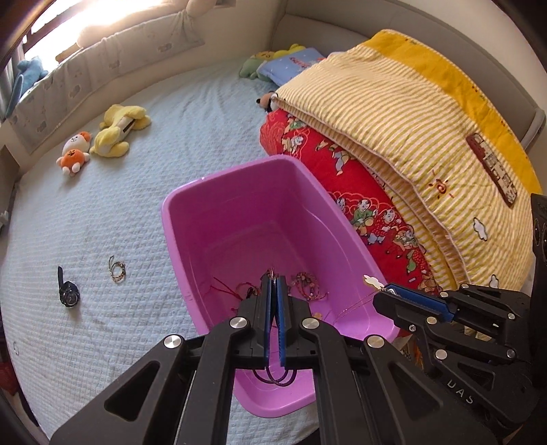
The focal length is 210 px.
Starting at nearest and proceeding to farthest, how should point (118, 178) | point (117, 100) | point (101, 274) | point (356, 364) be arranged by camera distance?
point (356, 364) → point (101, 274) → point (118, 178) → point (117, 100)

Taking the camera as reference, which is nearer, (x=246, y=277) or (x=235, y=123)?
(x=246, y=277)

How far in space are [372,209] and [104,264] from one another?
1.999ft

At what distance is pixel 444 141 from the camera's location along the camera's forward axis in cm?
22.0

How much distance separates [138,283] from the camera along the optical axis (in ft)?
1.292

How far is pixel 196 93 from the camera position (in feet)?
2.476

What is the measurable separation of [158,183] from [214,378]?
23.14 inches

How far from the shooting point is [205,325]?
0.725 feet

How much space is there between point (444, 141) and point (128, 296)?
2.211 ft

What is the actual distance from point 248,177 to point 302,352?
324 mm

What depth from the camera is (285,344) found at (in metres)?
0.070

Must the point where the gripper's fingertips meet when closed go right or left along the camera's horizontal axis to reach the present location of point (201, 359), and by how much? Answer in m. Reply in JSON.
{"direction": "left", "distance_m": 0.024}

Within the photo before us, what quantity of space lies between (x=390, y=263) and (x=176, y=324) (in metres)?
0.421

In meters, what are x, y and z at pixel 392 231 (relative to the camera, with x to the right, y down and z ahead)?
(0.191, 0.003, 0.298)

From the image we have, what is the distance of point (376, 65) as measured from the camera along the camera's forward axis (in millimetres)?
341

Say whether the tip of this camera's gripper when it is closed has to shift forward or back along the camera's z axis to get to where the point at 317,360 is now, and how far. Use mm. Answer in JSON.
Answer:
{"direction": "back", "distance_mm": 65}

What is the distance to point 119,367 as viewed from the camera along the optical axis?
0.293 meters

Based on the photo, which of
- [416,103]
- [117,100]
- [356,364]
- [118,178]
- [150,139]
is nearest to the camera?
[356,364]

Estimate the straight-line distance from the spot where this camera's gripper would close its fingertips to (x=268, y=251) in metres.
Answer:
0.339

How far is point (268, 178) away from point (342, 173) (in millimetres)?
135

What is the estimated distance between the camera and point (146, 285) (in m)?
0.396

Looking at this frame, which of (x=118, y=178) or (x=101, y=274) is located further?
(x=118, y=178)

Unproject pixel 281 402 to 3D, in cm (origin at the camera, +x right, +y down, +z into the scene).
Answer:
(0.9, 21.1, 19.2)

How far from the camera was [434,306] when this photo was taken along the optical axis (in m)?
0.102

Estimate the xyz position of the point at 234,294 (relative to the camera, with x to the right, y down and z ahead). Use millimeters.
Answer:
(-81, 135, 414)

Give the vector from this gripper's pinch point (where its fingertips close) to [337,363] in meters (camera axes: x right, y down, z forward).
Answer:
(0.021, 0.009, -0.074)
